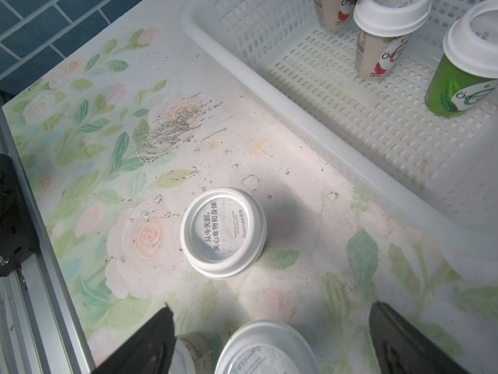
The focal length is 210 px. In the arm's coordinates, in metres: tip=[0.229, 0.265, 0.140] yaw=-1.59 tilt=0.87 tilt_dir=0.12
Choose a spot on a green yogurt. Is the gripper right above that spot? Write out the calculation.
Green yogurt: at (490, 35)
Going straight down, the gripper lands at: (289, 299)
Gap right in the image: about 0.186 m
Gap up in the image: about 0.201 m
Image right, in the arm's axes = (cos(yaw), sin(yaw)) = (cos(-1.59), sin(-1.59)) = (-0.019, -1.000)
Image up, in the arm's axes = (-sin(yaw), cos(yaw)) = (1.000, -0.019)
Move = gap right * image right + gap up * image up = 0.186 * (-0.019, -1.000) + 0.201 * (1.000, -0.019) = (0.197, -0.190) m
New position = tip + move = (0.229, 0.265) + (0.197, -0.190) = (0.426, 0.075) m
Distance to move = sqrt(0.197^2 + (-0.190)^2) = 0.274 m
Lined up (within 0.02 m)? 0.274 >= 0.02, so no
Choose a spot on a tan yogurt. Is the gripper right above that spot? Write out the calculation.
Tan yogurt: at (378, 49)
Going straight down, the gripper lands at: (289, 299)
Gap right in the image: about 0.109 m
Gap up in the image: about 0.234 m
Image right, in the arm's axes = (cos(yaw), sin(yaw)) = (cos(-1.59), sin(-1.59)) = (-0.019, -1.000)
Image up, in the arm's axes = (-sin(yaw), cos(yaw)) = (1.000, -0.019)
Move = gap right * image right + gap up * image up = 0.109 * (-0.019, -1.000) + 0.234 * (1.000, -0.019) = (0.232, -0.113) m
New position = tip + move = (0.229, 0.265) + (0.232, -0.113) = (0.461, 0.152) m
Distance to move = sqrt(0.232^2 + (-0.113)^2) = 0.258 m
Lined up (within 0.02 m)? 0.258 >= 0.02, so no
